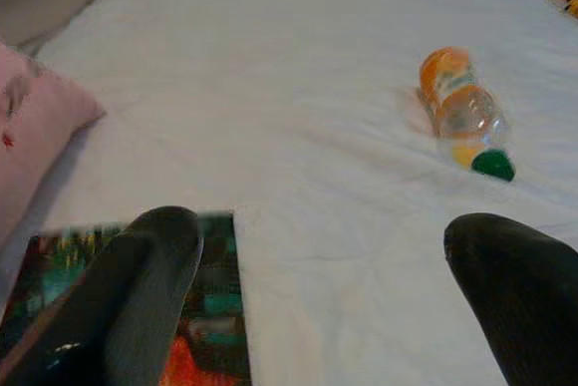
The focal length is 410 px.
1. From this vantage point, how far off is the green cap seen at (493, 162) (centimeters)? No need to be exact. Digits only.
34
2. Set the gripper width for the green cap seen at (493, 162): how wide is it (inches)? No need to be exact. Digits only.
1
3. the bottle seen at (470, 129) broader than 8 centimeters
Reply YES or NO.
NO
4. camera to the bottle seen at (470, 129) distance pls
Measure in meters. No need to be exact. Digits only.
0.39
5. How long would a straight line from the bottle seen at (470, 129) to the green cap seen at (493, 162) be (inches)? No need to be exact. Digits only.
2
